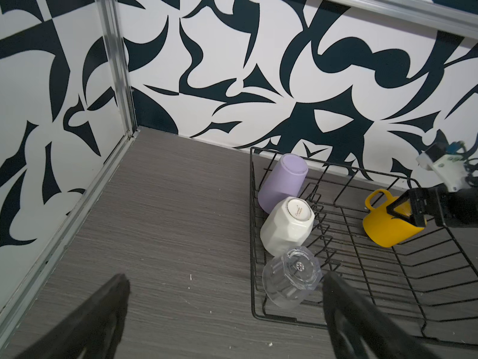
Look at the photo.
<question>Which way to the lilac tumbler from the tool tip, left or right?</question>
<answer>Right</answer>
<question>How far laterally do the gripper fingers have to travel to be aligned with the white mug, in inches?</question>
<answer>Right by 4.5 inches</answer>
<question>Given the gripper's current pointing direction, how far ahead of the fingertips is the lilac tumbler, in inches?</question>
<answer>Approximately 11.8 inches</answer>
